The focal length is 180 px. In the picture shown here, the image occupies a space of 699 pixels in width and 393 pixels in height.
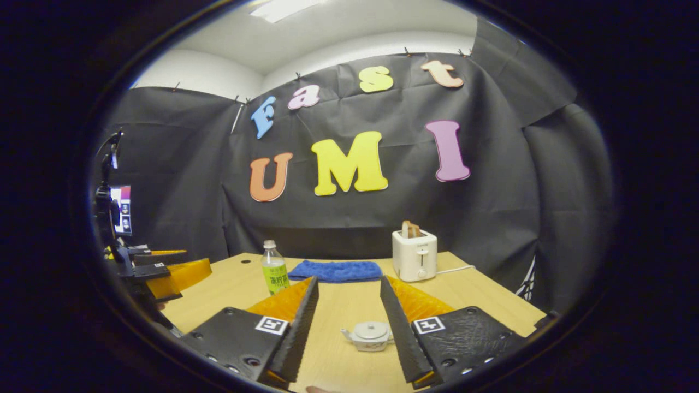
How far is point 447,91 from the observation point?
66.3 cm

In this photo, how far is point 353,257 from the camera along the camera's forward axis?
78.3 cm

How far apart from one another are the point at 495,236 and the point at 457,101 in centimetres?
76.5

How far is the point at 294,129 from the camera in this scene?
0.942 metres

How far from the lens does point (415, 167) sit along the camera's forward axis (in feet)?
2.360

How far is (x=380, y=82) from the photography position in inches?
32.79

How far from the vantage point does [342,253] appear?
78.9 cm

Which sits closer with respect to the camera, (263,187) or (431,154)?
(431,154)

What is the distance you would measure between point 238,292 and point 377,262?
58.2 cm

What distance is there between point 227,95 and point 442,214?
1.997 m

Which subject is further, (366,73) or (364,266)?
(366,73)

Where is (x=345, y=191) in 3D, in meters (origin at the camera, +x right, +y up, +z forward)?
(-0.022, 0.044, 0.800)

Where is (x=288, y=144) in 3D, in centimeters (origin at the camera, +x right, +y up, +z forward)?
(-36.3, 37.1, 93.3)

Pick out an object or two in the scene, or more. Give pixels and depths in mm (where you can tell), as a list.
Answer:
- teapot (369, 335)
- bench (349, 305): 398 mm

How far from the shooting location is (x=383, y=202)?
2.476 feet

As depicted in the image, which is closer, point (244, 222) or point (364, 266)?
point (364, 266)

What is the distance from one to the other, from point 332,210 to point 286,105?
91.2 cm

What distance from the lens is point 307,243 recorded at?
0.816 m
